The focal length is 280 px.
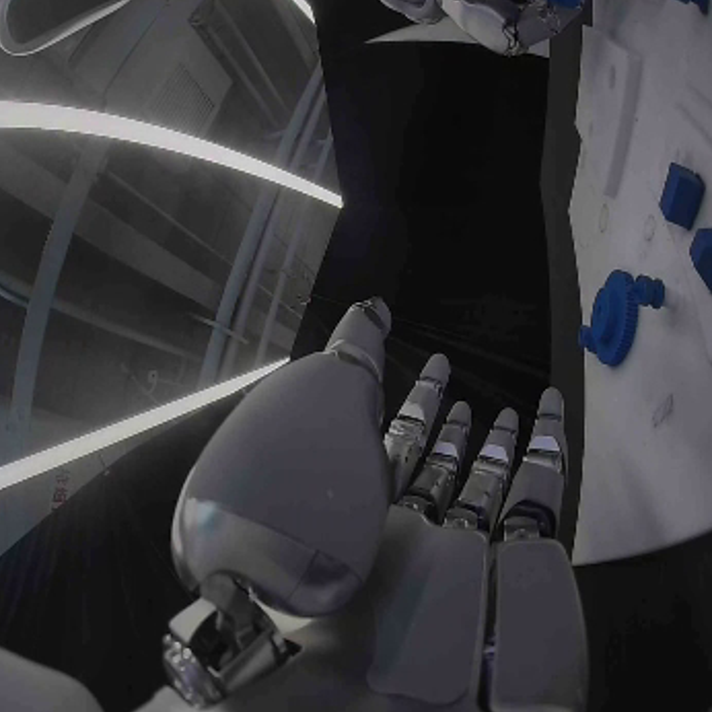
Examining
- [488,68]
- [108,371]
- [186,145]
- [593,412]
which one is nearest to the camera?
[593,412]

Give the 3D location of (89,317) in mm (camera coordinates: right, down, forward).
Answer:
(-2018, -205, 1534)

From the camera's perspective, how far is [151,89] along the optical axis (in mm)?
1432

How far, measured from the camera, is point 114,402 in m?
1.824

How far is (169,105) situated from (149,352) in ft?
5.509

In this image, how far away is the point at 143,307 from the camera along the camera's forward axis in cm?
184.8

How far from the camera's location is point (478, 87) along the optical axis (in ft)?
2.875

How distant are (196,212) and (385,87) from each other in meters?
1.745

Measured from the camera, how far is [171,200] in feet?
5.965

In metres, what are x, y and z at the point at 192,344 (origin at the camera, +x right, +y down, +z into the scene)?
(-1.437, -0.068, 2.214)

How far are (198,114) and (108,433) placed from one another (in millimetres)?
2154

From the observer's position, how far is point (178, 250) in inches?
76.82

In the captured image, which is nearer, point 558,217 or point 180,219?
point 558,217

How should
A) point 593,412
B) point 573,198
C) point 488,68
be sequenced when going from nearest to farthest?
point 593,412
point 573,198
point 488,68

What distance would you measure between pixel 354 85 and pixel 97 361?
241.4cm

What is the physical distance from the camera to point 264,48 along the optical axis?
2.041 m

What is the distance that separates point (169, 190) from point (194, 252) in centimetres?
47.0

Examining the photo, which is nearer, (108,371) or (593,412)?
(593,412)

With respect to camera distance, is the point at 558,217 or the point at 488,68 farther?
the point at 488,68

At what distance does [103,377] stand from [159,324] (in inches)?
24.00

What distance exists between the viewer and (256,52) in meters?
2.021

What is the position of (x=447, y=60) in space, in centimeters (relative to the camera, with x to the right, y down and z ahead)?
(38.8, -95.5, 86.3)

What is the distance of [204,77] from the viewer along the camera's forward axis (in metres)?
1.768
